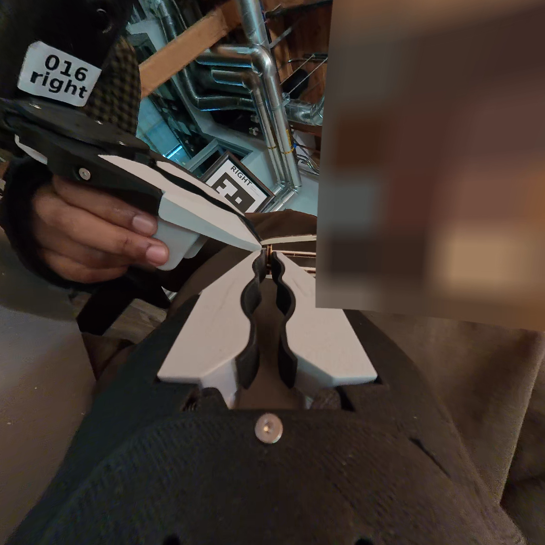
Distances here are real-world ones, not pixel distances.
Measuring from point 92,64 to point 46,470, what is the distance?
9.55 inches

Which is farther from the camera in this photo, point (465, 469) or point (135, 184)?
point (135, 184)

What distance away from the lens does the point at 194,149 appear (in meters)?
4.86

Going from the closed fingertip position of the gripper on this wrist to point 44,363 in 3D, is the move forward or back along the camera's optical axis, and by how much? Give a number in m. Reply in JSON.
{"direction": "forward", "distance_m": 0.027}

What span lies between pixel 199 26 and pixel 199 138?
236.7 centimetres

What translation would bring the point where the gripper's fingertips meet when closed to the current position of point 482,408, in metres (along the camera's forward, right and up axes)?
(0.026, 0.164, -0.121)

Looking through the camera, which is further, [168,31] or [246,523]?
[168,31]

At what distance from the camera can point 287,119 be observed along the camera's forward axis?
2660 mm

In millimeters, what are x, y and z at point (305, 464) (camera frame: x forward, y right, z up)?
(45, 7, -38)

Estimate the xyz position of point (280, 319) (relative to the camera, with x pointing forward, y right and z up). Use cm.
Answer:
(23.6, 0.8, -4.8)

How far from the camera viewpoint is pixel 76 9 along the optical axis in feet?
0.39

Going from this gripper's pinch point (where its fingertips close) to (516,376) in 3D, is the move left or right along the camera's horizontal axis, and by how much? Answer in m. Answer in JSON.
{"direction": "right", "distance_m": 0.204}

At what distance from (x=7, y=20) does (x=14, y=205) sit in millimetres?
95

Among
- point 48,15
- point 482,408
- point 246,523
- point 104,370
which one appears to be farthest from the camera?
point 104,370

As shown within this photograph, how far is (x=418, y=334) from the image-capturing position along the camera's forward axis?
0.740 ft

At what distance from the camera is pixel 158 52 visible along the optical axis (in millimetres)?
2160

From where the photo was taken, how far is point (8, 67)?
12.2cm

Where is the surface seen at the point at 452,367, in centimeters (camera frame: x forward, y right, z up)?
(20.8, 16.3, -8.6)

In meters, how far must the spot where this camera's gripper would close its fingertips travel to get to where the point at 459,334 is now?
0.21

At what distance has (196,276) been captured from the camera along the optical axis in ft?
1.00

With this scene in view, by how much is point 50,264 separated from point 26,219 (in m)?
0.03

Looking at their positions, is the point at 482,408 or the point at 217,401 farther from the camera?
the point at 482,408

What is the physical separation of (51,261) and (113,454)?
0.17m

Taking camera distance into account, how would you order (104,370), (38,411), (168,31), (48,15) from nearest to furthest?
(48,15), (38,411), (104,370), (168,31)

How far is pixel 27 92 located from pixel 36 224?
0.247ft

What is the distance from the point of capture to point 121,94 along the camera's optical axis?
126.5cm

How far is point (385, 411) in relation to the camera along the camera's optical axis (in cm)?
5.7
